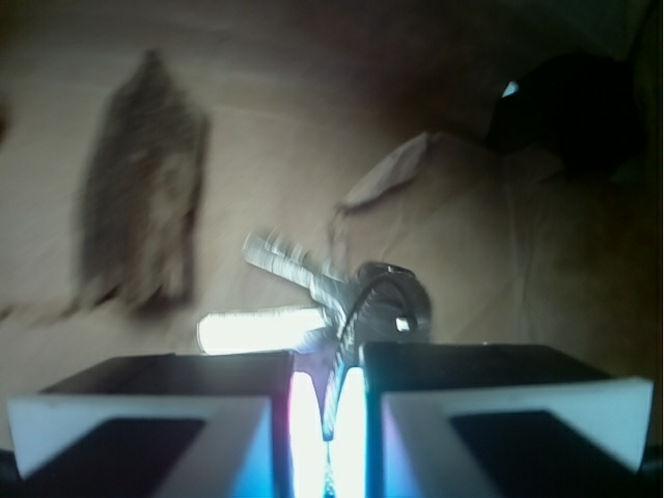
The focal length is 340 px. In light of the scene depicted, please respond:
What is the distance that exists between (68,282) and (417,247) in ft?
0.28

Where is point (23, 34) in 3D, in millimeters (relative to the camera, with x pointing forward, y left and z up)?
(86, 84, 63)

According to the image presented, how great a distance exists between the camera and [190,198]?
0.08 m

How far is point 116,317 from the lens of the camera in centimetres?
7.7

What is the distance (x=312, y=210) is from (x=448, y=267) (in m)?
0.04

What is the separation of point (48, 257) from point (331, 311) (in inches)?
2.71

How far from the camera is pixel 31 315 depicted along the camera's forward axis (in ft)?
0.24

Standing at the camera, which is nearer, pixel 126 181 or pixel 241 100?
pixel 126 181

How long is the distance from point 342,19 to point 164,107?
5.5 cm

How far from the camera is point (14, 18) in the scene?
0.278 ft

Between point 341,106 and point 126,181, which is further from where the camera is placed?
point 341,106

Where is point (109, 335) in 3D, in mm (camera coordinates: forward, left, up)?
(76, 47, -18)

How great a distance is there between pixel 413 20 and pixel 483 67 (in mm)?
25

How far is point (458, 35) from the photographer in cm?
9.1

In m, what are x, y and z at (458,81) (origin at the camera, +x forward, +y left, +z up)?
(0.099, -0.042, 0.051)

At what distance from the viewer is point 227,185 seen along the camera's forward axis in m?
0.09

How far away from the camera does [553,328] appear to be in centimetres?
8.7

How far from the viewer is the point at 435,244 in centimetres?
9.4

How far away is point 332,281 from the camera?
8.7cm

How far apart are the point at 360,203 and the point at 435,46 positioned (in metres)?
0.05

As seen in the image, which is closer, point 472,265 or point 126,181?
point 126,181
